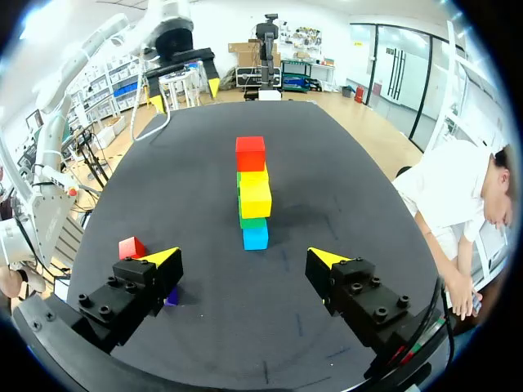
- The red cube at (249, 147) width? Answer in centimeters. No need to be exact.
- 3 centimeters
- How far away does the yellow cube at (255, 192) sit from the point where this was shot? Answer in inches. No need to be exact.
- 7 inches
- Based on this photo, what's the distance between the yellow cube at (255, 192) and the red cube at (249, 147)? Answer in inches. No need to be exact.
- 2 inches
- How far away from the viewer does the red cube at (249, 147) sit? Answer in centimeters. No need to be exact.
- 18 centimeters
